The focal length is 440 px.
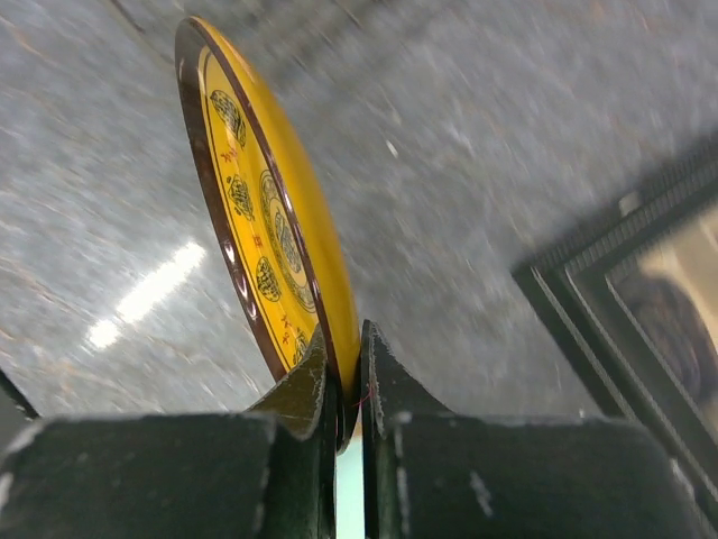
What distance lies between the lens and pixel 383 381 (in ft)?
0.30

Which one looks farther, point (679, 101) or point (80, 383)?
point (679, 101)

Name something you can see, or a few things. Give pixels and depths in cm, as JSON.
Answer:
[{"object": "yellow-gold patterned dish", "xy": [264, 218], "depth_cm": 19.7}]

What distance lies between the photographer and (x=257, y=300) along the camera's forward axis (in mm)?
221

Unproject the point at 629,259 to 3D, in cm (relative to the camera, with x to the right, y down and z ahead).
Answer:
(17.7, -0.7, 28.1)

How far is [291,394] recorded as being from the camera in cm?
8.5

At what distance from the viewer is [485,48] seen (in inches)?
14.44

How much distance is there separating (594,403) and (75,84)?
1.631 ft

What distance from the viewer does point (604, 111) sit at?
14.43 inches

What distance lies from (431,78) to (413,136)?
0.05 m

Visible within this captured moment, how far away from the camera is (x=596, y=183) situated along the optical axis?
36.3 centimetres

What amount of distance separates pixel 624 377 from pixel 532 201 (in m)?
0.15

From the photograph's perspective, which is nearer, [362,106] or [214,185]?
[214,185]

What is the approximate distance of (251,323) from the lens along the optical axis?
223 millimetres

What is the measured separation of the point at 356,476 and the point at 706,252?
0.29 metres

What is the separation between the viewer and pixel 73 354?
1.132ft

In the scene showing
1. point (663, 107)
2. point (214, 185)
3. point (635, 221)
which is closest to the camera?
point (214, 185)

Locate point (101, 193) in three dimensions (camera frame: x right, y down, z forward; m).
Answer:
(-0.207, -0.062, 0.352)
